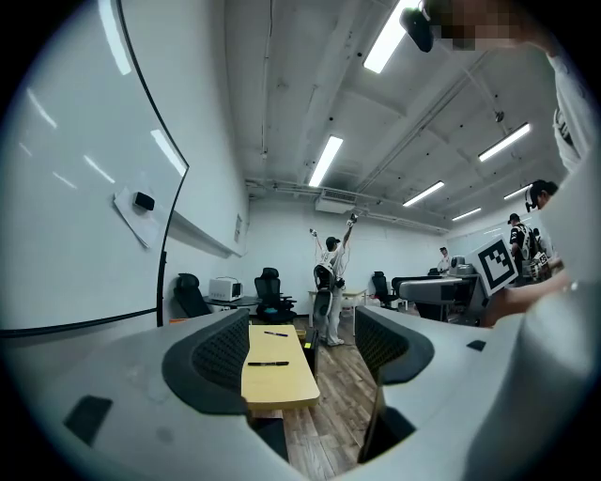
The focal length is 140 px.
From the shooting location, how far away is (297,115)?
5.619 feet

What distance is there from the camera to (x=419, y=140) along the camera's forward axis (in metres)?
1.979

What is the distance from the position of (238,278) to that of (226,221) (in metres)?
1.565

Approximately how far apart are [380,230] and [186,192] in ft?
15.632

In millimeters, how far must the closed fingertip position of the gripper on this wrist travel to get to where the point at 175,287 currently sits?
1524

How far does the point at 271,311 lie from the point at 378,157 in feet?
11.850

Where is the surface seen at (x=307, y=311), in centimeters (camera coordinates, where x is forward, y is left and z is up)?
(320.6, -10.7, -172.4)

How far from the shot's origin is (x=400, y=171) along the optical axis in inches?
117.03

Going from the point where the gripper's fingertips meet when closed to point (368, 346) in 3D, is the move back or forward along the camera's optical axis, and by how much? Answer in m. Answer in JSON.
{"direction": "back", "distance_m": 0.041}

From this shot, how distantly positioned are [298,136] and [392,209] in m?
3.769

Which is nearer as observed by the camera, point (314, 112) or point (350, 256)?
point (314, 112)

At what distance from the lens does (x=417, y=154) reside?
2345mm

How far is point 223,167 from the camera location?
1634 millimetres

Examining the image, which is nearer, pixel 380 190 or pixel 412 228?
pixel 380 190

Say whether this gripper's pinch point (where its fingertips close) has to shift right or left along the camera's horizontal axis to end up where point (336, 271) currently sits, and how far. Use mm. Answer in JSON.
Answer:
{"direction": "right", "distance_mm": 498}

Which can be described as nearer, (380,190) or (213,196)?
(213,196)

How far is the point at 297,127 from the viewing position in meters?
1.920

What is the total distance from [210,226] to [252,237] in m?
1.956

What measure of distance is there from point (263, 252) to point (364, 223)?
309.2 centimetres

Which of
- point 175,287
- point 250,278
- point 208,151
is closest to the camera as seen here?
point 175,287

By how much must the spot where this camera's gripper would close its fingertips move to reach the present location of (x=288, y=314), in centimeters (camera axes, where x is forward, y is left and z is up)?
(197.9, 23.4, -112.2)

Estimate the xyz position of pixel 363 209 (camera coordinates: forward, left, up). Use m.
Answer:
(3.733, -1.693, 0.865)

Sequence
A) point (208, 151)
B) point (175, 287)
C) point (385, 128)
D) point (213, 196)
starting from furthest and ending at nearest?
point (385, 128)
point (213, 196)
point (208, 151)
point (175, 287)

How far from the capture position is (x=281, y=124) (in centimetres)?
185.0

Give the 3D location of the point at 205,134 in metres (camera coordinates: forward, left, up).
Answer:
(0.995, 0.920, 0.992)

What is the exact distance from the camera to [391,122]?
1.723 m

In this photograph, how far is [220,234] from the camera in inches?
70.58
